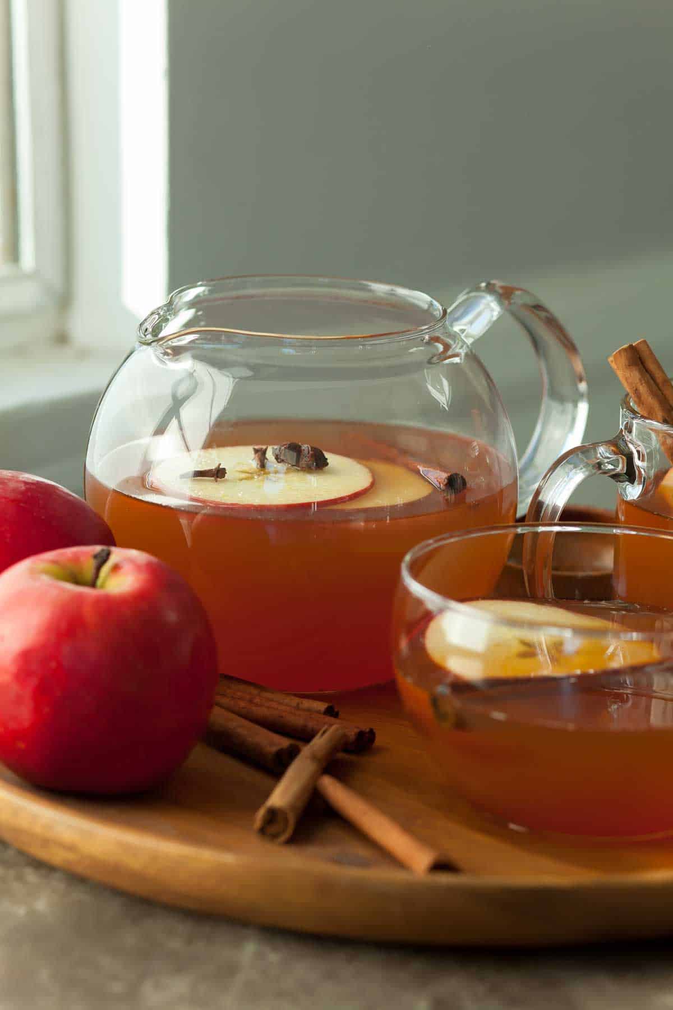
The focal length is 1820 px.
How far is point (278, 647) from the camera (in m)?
0.607
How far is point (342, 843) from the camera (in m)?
0.516
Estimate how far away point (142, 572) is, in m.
0.535
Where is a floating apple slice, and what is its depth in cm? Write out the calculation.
Position in the image: (530, 642)
Opposite edges: (425, 636), (657, 648)
Span in the image = √((657 − 425)² + (648 − 636)²) = 232 px
Real span ≈ 6.5 cm
Distance from the camera = focal length × real span ÷ span in the image = 1820 × 6.5 ÷ 232 = 51.0 cm
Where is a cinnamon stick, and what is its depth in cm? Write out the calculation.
Position in the image: (294, 720)
Opposite edges: (215, 698), (372, 742)
Span in the image = √((372 − 215)² + (742 − 698)²) = 163 px
Real span ≈ 5.2 cm
Distance from the camera = focal length × real span ÷ span in the image = 1820 × 5.2 ÷ 163 = 58.1 cm
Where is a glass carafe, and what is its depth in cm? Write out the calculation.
Position in the image: (316, 454)
Opposite edges: (118, 535), (574, 349)
Span in the image = √((574 − 118)² + (535 − 349)²) = 492 px
Real span ≈ 16.8 cm
Distance from the camera = focal length × real span ÷ span in the image = 1820 × 16.8 ÷ 492 = 62.1 cm
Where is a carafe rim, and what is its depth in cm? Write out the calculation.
Position in the image: (273, 283)
Opposite edges: (140, 322), (443, 307)
Span in the image = √((443 − 140)² + (322 − 307)²) = 303 px
Real span ≈ 11.3 cm
Distance from the camera = focal length × real span ÷ span in the image = 1820 × 11.3 ÷ 303 = 67.9 cm
